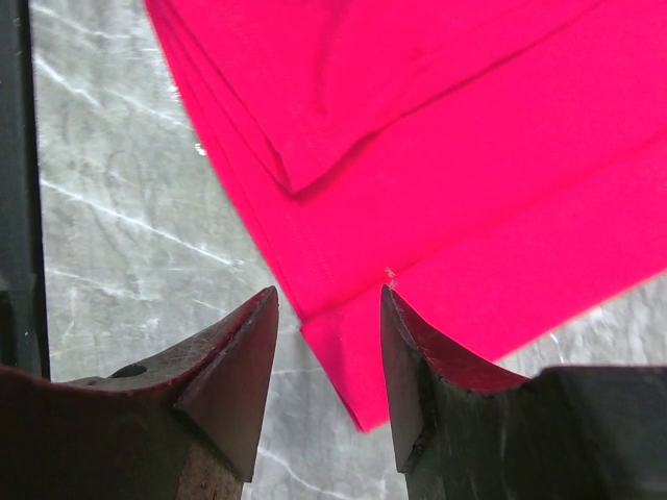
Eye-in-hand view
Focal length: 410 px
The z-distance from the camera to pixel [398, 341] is 9.8 centimetres.
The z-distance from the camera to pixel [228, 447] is 8.7 centimetres.
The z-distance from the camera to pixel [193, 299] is 20.4 centimetres.
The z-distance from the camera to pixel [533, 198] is 21.6 centimetres.
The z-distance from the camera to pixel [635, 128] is 21.8 centimetres.
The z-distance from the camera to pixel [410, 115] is 20.2 centimetres.
